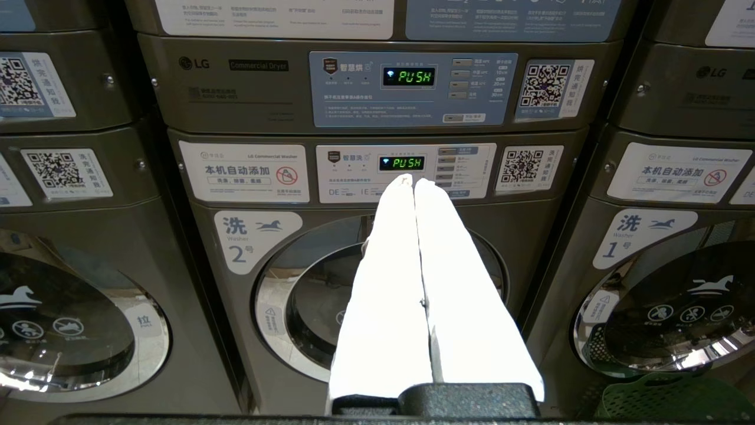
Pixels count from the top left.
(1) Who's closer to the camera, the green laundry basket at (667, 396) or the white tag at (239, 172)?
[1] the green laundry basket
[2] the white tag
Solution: 2
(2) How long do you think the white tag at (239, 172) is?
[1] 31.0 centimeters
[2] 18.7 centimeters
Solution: 2
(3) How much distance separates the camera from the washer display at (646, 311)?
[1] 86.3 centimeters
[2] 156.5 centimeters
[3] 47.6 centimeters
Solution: 1
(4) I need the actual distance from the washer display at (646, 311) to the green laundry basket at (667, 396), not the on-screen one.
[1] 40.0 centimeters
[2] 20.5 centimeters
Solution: 1
